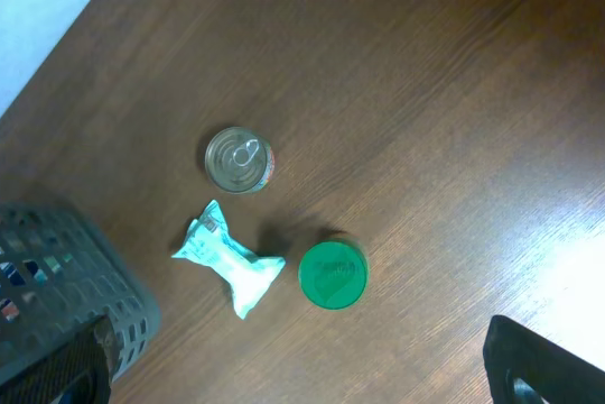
### I need the distance from the fingertips to the green-lidded jar seen at [334, 263]. (in cm)
25.4 centimeters

